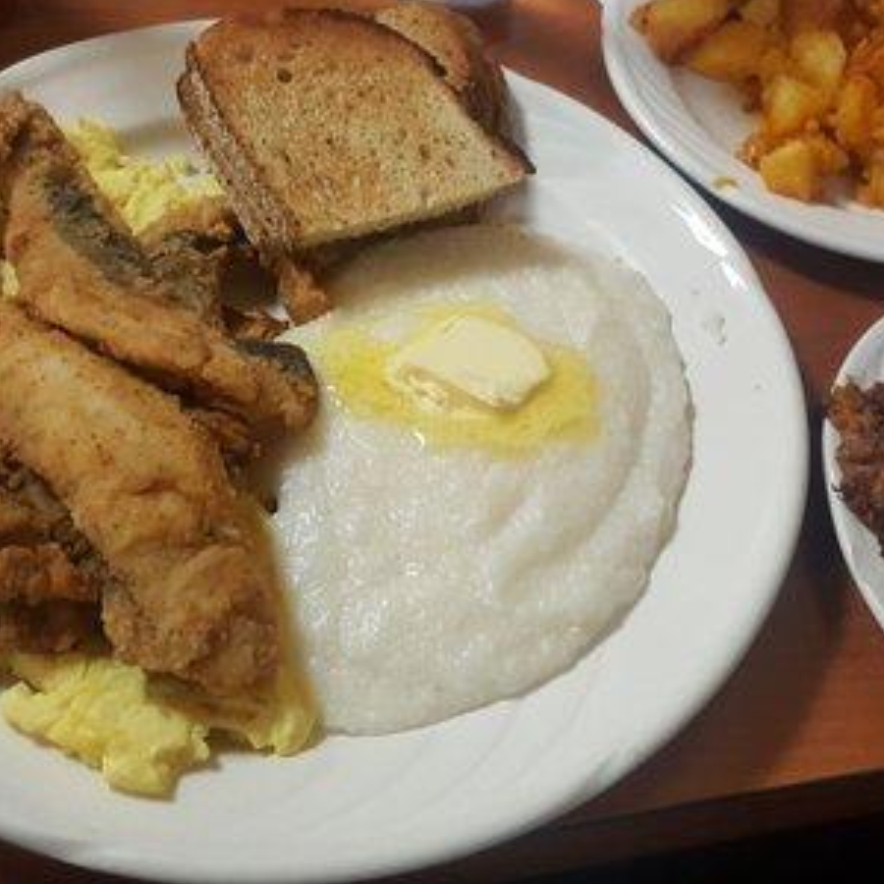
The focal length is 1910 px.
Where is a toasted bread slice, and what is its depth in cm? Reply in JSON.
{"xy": [334, 128], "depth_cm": 53.8}
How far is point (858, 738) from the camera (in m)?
0.461
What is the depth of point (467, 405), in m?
0.479
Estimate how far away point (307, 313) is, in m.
0.507
